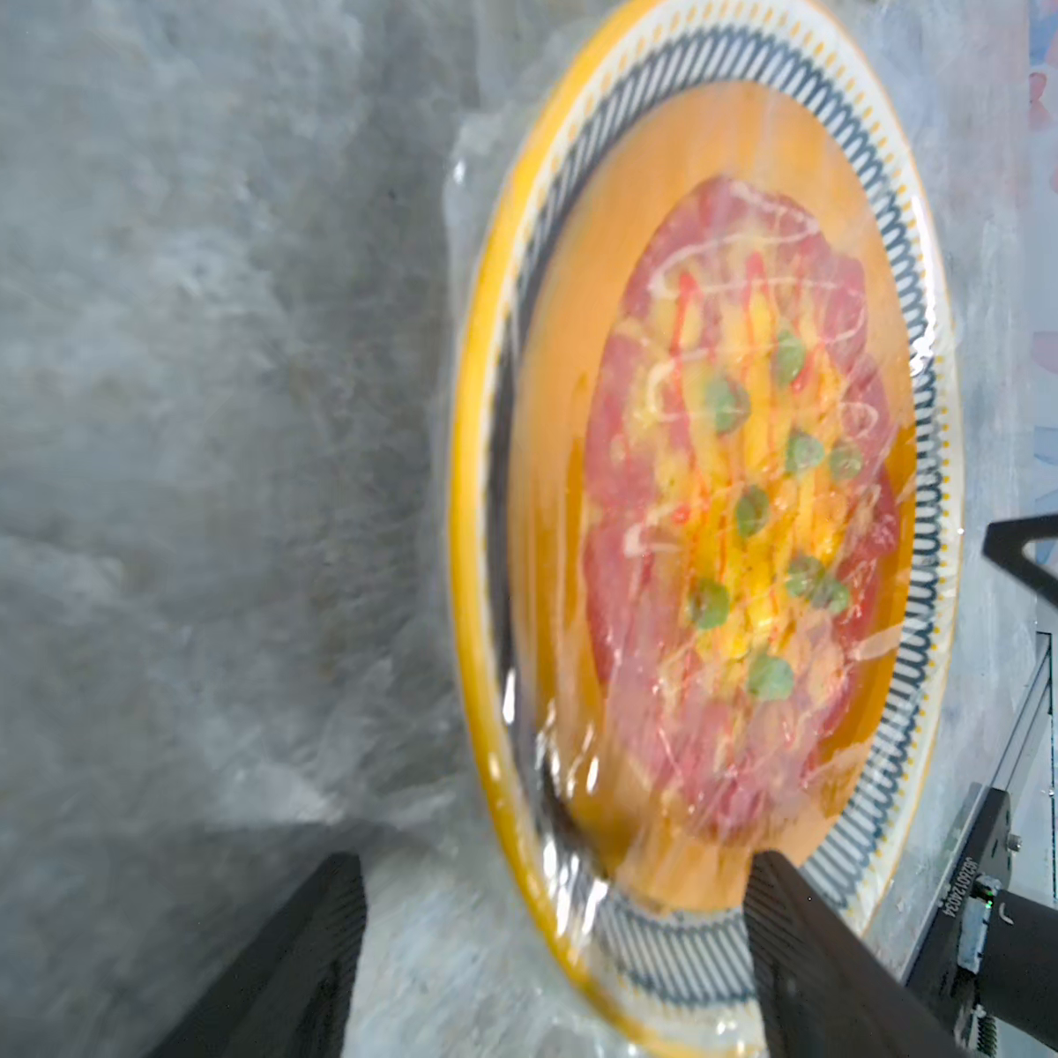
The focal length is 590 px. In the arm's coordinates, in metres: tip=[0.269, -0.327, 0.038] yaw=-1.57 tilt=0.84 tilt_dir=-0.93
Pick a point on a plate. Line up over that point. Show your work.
Plate: at (715, 200)
Where the gripper would land: (505, 838)
Error right in the picture ≈ 0.049 m
Error up in the picture ≈ 0.120 m
Picture right, in the arm's axes = (cos(yaw), sin(yaw)) = (cos(-1.57), sin(-1.57)) = (0.001, -1.000)
Picture up, in the arm's axes = (-sin(yaw), cos(yaw)) = (1.000, 0.001)
Move = error right × picture right + error up × picture up = 0.049 × (0.001, -1.000) + 0.120 × (1.000, 0.001) = (0.120, -0.049) m
New position = tip + move = (0.269, -0.327) + (0.120, -0.049) = (0.389, -0.376) m
Distance to move = √(0.120² + (-0.049)²) = 0.130 m
Already lined up (within 0.02 m)? 0.130 ≥ 0.02, so no
